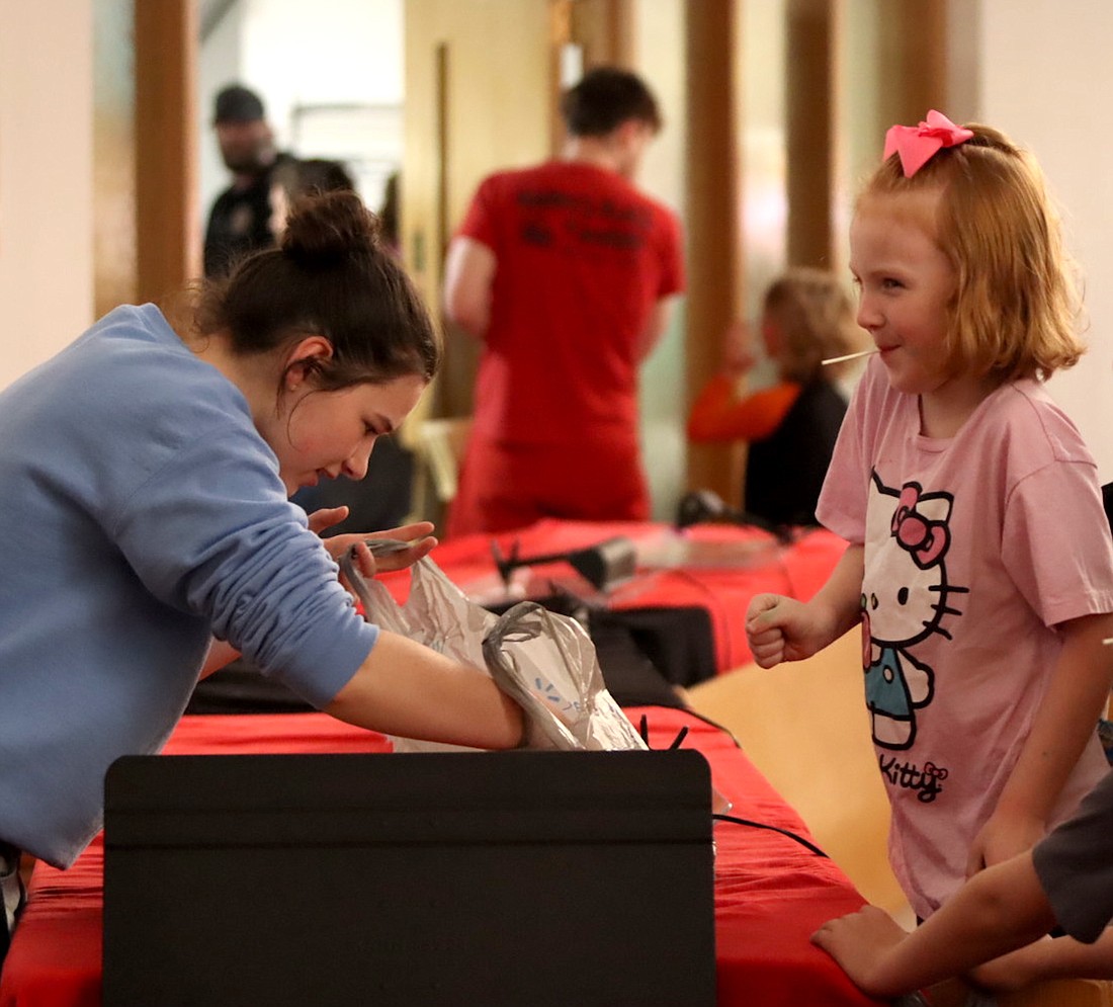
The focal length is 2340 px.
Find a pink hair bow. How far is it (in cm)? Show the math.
Location: (923, 141)
Edges: (883, 155), (968, 130)
Size in pixels = √((968 − 883)² + (155 − 130)²) = 89 px
Real size ≈ 6.7 cm
Depth = focal length × real size / size in pixels = 2340 × 6.7 / 89 = 176.2 cm
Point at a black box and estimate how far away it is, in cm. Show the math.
Location: (411, 879)
Edges: (108, 884), (709, 879)
Size in pixels = √((709 − 108)² + (884 − 879)²) = 601 px
Real size ≈ 39.1 cm
Depth = focal length × real size / size in pixels = 2340 × 39.1 / 601 = 152.2 cm
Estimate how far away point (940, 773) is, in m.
1.77
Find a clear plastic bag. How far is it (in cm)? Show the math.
Location: (508, 656)
Edges: (343, 560), (646, 747)
Size in pixels = √((646 − 343)² + (747 − 560)²) = 356 px
Real size ≈ 26.7 cm
Depth = focal length × real size / size in pixels = 2340 × 26.7 / 356 = 175.5 cm
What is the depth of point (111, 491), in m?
1.61
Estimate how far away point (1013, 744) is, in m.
1.74
